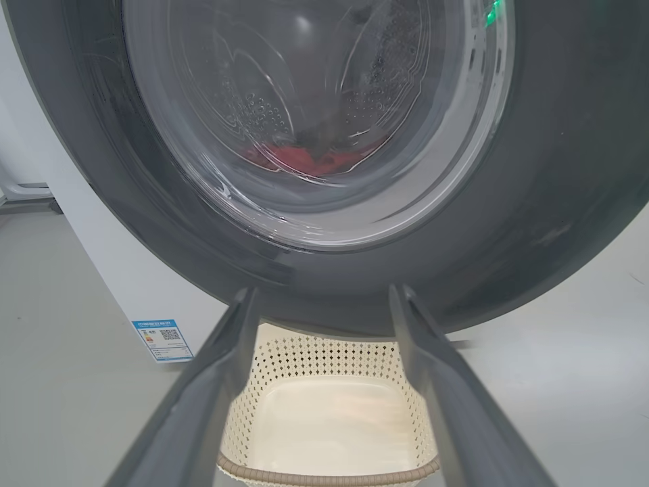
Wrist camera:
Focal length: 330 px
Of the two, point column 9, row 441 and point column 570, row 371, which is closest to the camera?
point column 9, row 441
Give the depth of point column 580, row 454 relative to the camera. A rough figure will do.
approximately 47 cm
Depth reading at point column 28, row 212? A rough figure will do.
approximately 82 cm
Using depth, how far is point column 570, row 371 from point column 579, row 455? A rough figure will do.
approximately 16 cm
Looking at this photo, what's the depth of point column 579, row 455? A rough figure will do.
approximately 47 cm
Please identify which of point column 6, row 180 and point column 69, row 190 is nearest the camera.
point column 69, row 190
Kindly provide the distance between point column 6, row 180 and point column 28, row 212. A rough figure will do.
approximately 17 cm
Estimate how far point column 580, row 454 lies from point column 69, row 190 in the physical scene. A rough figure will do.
approximately 77 cm
